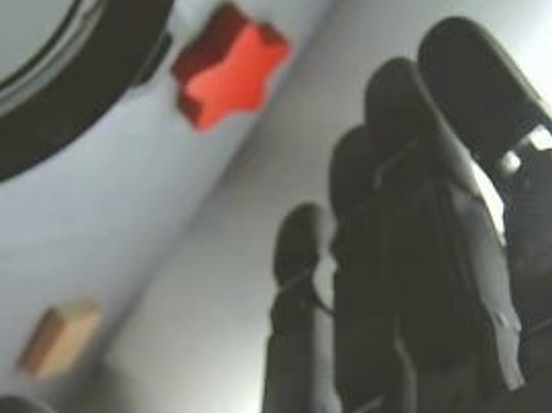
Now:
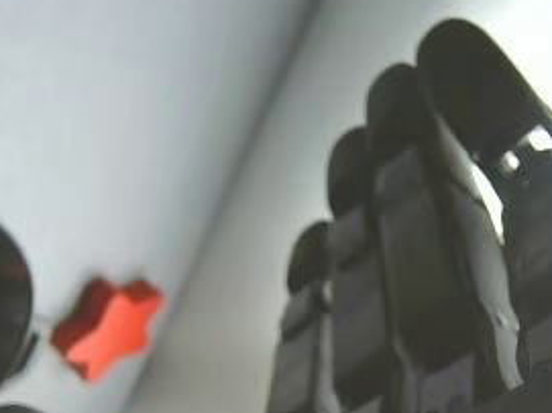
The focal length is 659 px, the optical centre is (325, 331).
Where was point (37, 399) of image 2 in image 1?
[147, 131]
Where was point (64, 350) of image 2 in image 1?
[183, 81]
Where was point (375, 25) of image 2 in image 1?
out of view
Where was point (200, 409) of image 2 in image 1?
[298, 196]
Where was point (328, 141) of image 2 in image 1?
out of view
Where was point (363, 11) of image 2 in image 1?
out of view
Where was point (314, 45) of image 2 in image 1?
out of view
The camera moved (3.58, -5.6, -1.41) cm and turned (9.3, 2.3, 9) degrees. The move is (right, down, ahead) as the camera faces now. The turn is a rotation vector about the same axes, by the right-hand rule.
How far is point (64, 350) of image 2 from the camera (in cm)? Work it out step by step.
In image 1: (183, 81)
Lens distortion: small
Corrected for the turn = (183, 81) rotated by (-9.3, -2.3, -9) degrees = (134, 221)
Shift in y = 221 - 350 = -129 px
Pixels from centre = 221 - 331 = -110 px
Depth = (focal length * move down - pixels from centre * move ahead) / shift = (659 * (-5.6) - (-110) * (-1.41)) / (-129) = (-3690.4 - 155.1) / (-129) = -3845.5 / (-129) = 29.8 cm
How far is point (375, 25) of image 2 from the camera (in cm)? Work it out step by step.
In image 1: out of view, so can't triangulate
Depth by eye ~ 30.2 cm
